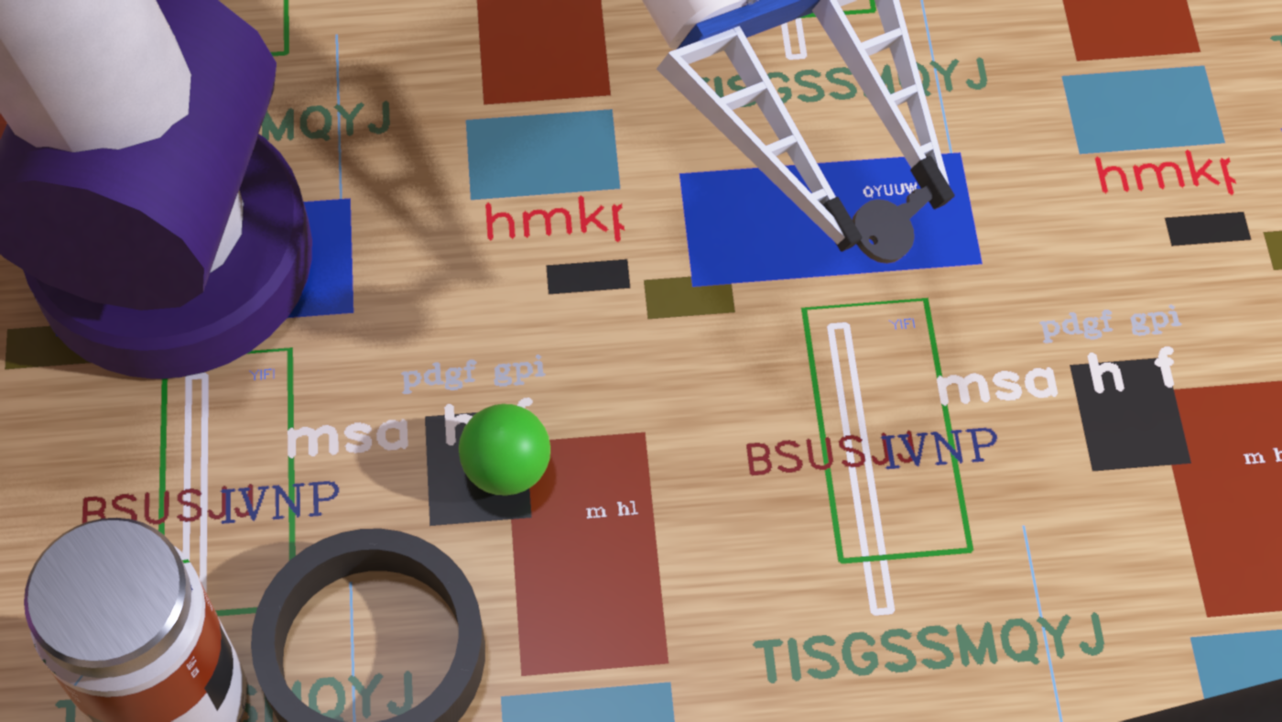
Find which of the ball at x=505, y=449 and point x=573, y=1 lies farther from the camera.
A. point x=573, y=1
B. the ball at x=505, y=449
A
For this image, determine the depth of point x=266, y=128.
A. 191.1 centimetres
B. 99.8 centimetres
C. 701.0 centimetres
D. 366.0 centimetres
B
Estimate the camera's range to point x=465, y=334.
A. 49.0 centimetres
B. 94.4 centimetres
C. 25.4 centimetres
B
